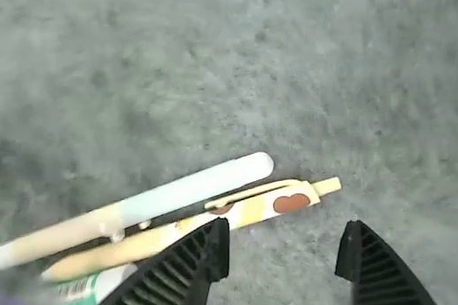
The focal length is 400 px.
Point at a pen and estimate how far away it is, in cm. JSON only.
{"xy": [273, 199], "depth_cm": 16.4}
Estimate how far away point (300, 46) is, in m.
0.17
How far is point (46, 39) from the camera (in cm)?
18.8
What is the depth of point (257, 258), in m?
0.17
